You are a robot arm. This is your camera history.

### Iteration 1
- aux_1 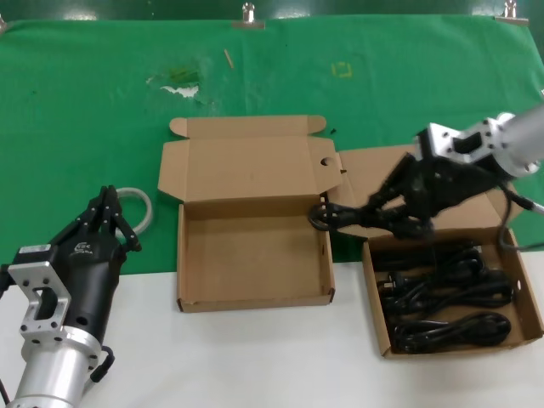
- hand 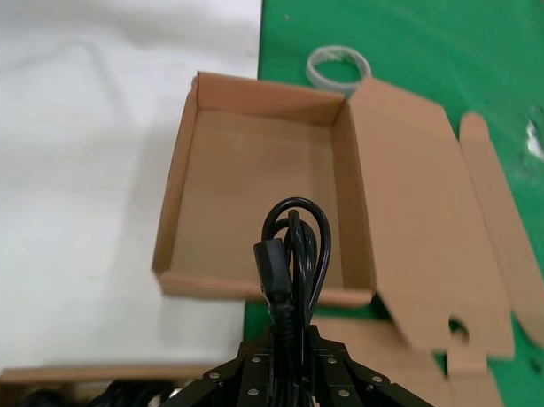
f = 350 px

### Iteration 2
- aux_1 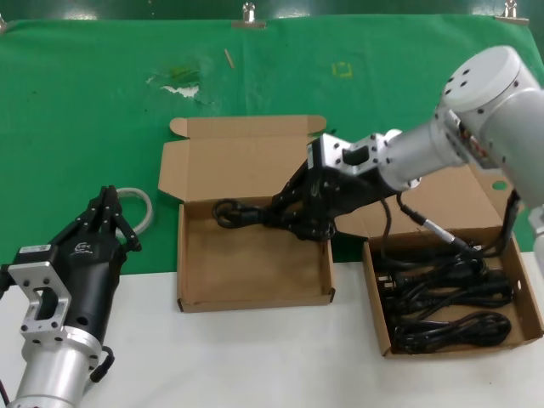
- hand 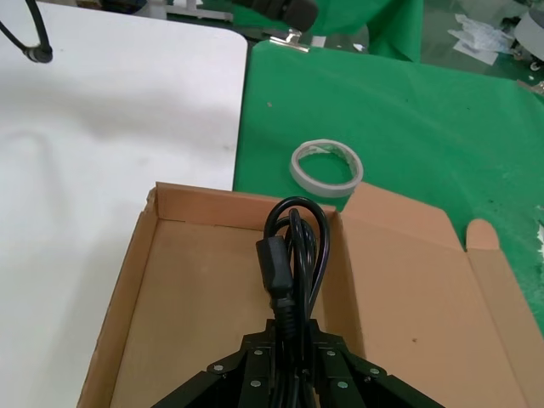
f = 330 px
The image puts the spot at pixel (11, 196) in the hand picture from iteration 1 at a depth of 34.6 cm.
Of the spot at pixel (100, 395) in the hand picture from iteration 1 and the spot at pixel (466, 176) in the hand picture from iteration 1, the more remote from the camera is the spot at pixel (466, 176) in the hand picture from iteration 1.
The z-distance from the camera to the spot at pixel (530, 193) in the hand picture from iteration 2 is 47.7 cm.
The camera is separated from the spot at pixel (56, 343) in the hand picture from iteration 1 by 28.5 cm.
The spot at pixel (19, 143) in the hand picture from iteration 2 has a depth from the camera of 38.1 cm.
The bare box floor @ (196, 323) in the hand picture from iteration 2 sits 28.7 cm from the camera.
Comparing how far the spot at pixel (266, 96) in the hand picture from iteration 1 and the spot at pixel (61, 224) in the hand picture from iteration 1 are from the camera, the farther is the spot at pixel (266, 96) in the hand picture from iteration 1.
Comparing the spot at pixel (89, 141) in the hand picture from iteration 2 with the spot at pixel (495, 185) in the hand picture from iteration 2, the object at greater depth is the spot at pixel (495, 185) in the hand picture from iteration 2.
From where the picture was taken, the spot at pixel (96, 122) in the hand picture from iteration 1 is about 41.0 cm away.
